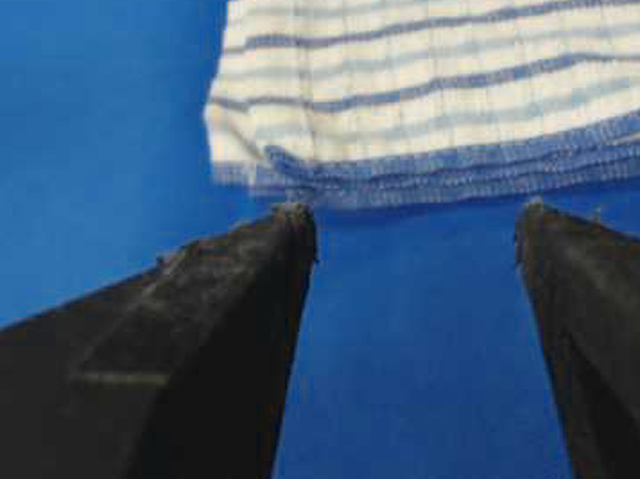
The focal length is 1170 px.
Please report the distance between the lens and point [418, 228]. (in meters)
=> About 0.322 m
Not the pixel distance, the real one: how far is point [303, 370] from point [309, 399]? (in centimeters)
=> About 0.8 cm
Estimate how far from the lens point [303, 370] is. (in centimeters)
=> About 30.3 cm
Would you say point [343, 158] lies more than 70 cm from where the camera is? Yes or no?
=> No
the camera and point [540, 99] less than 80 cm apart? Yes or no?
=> Yes
